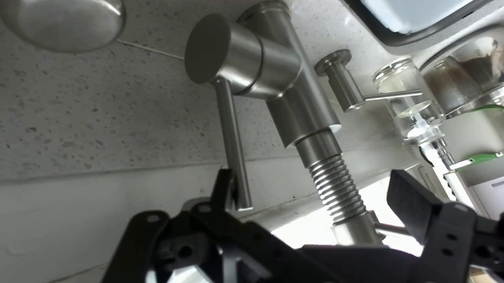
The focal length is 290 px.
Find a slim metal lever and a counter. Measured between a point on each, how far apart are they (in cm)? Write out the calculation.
Slim metal lever: at (233, 143), depth: about 16.3 cm
Counter: at (78, 137), depth: about 16.3 cm
Gap in the image plane: about 8.7 cm
Depth gap = 16.3 - 16.3 = 0.0 cm
Distance = sqrt(gap in the image plane^2 + depth gap^2) = sqrt(8.7^2 + 0.0^2) = 8.7 cm
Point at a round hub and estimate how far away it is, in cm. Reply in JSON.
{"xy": [244, 59], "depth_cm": 17.8}
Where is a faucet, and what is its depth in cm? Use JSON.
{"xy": [299, 98], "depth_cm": 21.9}
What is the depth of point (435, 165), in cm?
45.1
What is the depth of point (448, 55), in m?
0.493
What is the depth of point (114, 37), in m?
0.122
